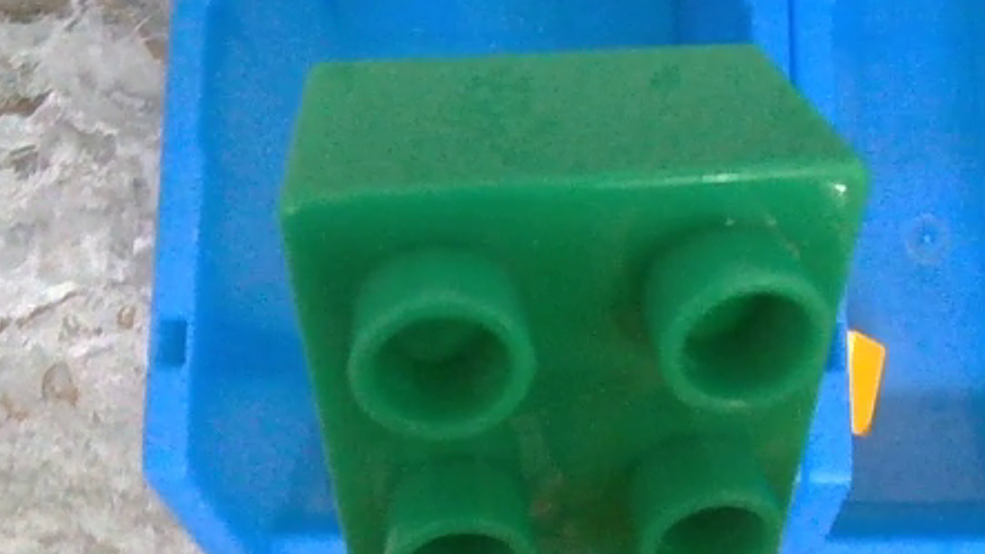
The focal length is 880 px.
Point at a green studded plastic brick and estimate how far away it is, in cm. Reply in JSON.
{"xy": [570, 261], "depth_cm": 5.3}
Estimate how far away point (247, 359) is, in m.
0.240
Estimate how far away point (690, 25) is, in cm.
29.3
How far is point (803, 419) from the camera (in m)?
0.061
